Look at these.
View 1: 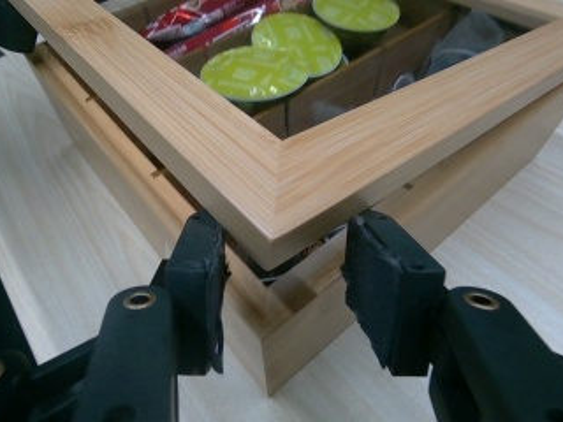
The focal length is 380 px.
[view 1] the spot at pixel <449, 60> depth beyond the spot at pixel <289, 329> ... 10.5 centimetres
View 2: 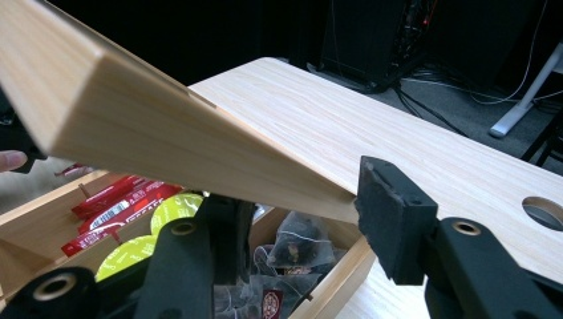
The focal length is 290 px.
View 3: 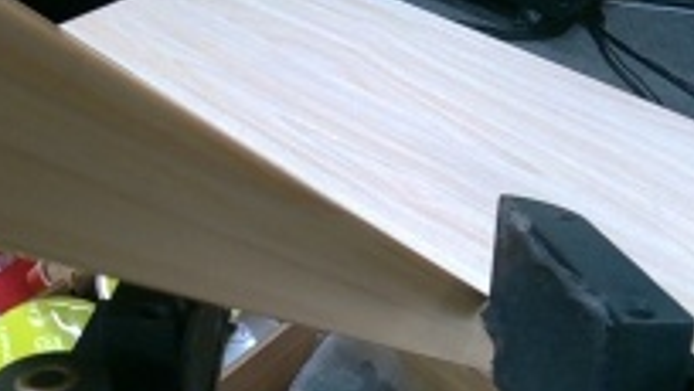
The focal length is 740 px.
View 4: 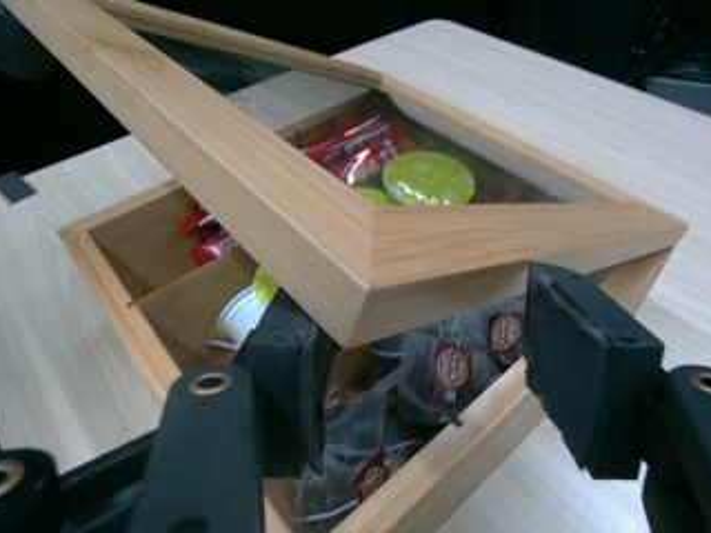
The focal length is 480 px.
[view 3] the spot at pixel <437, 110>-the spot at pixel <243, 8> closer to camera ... the spot at pixel <437, 110>
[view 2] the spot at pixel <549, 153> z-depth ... 103.3 centimetres
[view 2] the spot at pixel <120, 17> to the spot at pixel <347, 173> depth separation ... 68.6 centimetres
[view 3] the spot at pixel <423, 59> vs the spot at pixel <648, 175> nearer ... the spot at pixel <648, 175>
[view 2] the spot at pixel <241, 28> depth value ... 149.7 centimetres
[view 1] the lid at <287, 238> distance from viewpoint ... 8.0 centimetres
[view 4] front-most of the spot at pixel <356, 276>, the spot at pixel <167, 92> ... the spot at pixel <356, 276>
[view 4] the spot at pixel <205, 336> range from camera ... 26.2 centimetres
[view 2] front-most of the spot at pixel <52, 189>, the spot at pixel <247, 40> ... the spot at pixel <52, 189>
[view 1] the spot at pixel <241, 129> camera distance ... 9.8 centimetres
